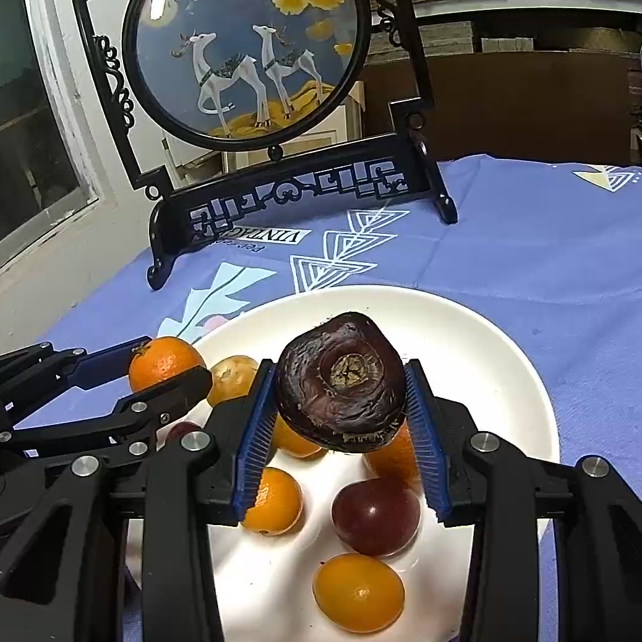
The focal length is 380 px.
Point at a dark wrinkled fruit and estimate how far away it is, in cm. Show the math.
Position in the image: (341, 375)
Opposite edges: (284, 419), (400, 359)
Apparent size = sqrt((400 - 284)**2 + (419 - 359)**2) = 131 px
Actual size ~ 3.9 cm
Distance = focal length * actual size / apparent size = 380 * 3.9 / 131 = 11.3 cm
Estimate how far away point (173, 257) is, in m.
0.494
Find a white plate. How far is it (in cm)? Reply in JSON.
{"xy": [471, 364], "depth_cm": 22.4}
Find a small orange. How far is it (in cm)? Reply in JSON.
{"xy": [162, 359], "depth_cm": 17.3}
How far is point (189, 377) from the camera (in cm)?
16.5
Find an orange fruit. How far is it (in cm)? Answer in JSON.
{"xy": [276, 509], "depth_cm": 15.4}
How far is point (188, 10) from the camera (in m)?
0.346
